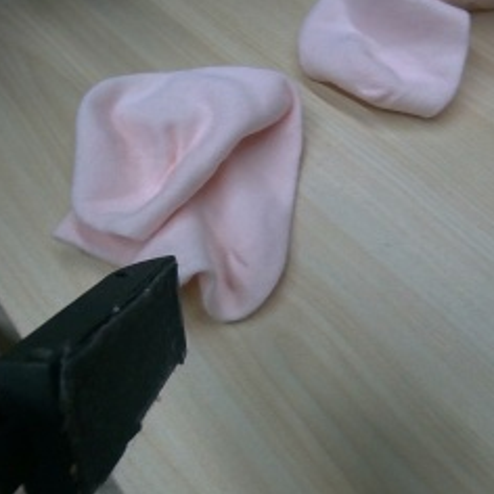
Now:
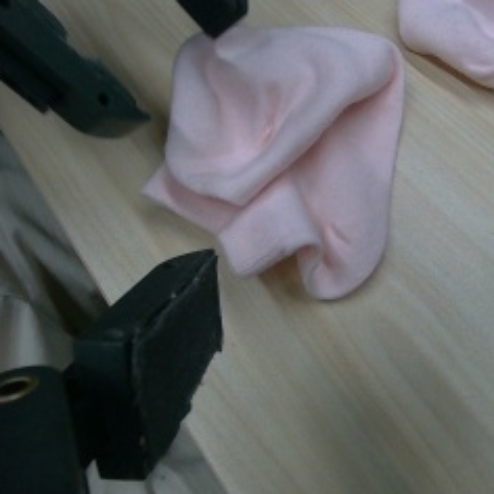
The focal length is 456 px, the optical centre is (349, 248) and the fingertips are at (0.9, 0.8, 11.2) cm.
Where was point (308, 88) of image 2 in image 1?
[206, 125]
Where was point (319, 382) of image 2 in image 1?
[224, 400]
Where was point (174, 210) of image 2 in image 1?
[85, 249]
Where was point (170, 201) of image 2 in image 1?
[80, 242]
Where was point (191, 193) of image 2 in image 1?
[97, 232]
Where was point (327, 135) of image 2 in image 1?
[226, 166]
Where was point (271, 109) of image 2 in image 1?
[172, 147]
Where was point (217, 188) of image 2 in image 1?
[118, 225]
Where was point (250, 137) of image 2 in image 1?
[153, 175]
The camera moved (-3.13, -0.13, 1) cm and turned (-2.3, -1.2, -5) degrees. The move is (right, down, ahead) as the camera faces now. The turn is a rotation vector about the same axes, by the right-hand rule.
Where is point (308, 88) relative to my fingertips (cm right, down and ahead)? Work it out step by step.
In image 1: (206, 125)
Lens distortion: small
Corrected for the turn = (206, 125) rotated by (2.3, 1.2, 5) degrees = (227, 94)
Shift in x = 227 - 308 = -81 px
Pixels from centre = 227 - 349 = -122 px
Depth = (focal length * move right - pixels from centre * move ahead) / shift = (456 * (-3.13) - (-122) * 1) / (-81) = (-1427.28 - (-122)) / (-81) = -1305.28 / (-81) = 16.1 cm
Right of the camera = (x - centre x) * depth / focal length = (308 - 349) * 16.1 / 456 = -1.4 cm
Down from the camera = (y - centre y) * depth / focal length = (88 - 248) * 16.1 / 456 = -5.6 cm
Offset = (right, down, depth) - fingertips = (-1.4, -5.6, 16.1) - (0.9, 0.8, 11.2) = (-2.3, -6.4, 4.9) cm
Would closing now pinch that exact spot? no
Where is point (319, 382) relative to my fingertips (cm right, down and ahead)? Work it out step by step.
In image 1: (224, 400)
Lens distortion: small
Corrected for the turn = (224, 400) rotated by (2.3, 1.2, 5) degrees = (224, 368)
Shift in x = 224 - 319 = -95 px
Pixels from centre = 224 - 349 = -125 px
Depth = (focal length * move right - pixels from centre * move ahead) / shift = (456 * (-3.13) - (-125) * 1) / (-95) = (-1427.28 - (-125)) / (-95) = -1302.28 / (-95) = 13.7 cm
Right of the camera = (x - centre x) * depth / focal length = (319 - 349) * 13.7 / 456 = -0.9 cm
Down from the camera = (y - centre y) * depth / focal length = (382 - 248) * 13.7 / 456 = 4.0 cm
Offset = (right, down, depth) - fingertips = (-0.9, 4.0, 13.7) - (0.9, 0.8, 11.2) = (-1.8, 3.2, 2.5) cm
Would closing now pinch that exact spot? no
